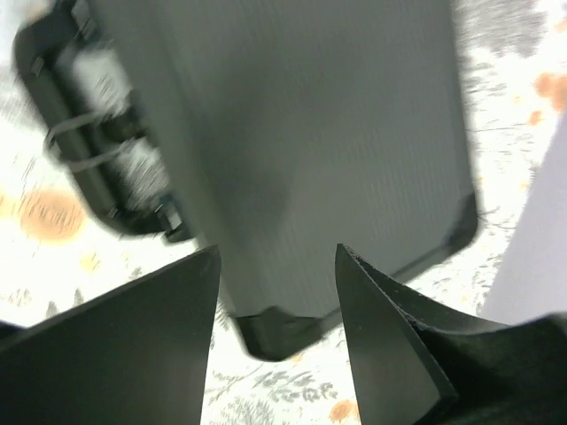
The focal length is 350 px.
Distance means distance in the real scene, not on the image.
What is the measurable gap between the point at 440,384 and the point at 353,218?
165 mm

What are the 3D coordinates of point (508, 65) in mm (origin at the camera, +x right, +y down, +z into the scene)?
(251, -165, 380)

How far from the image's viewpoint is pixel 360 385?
0.108 meters

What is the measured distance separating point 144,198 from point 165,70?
125 millimetres

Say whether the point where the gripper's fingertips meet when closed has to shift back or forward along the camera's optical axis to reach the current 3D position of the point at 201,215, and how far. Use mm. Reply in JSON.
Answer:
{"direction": "forward", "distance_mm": 36}

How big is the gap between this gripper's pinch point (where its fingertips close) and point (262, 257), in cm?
5.2

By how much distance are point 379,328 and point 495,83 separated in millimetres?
399

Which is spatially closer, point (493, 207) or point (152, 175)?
point (152, 175)

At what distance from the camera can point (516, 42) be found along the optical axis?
0.378m

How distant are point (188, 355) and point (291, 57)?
0.151m

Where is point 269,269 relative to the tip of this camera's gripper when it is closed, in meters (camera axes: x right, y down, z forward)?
(-0.005, 0.015, 0.055)

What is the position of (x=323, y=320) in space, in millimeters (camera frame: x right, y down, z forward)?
(27, 69, 226)

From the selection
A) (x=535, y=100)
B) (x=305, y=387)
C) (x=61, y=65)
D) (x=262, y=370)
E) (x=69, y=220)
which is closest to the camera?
(x=61, y=65)

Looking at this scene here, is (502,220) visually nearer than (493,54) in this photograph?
No

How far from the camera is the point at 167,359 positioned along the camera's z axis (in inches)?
3.18

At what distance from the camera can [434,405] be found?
0.204 feet

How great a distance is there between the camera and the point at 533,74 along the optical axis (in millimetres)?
400

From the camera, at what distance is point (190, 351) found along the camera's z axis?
10.0 cm

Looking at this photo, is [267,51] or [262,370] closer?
[267,51]

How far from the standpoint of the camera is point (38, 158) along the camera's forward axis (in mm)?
229

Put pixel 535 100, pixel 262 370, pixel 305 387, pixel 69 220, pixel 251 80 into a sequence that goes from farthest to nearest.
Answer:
pixel 535 100 → pixel 305 387 → pixel 262 370 → pixel 69 220 → pixel 251 80

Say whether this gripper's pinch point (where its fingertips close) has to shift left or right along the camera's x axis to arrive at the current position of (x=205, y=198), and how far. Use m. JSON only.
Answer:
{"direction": "left", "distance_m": 0.038}

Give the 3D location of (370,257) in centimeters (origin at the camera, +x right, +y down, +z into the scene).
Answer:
(5.9, 2.9, 23.2)

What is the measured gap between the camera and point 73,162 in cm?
21.8

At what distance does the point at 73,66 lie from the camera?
0.220 meters

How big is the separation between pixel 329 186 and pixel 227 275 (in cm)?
7.9

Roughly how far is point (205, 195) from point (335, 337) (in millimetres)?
252
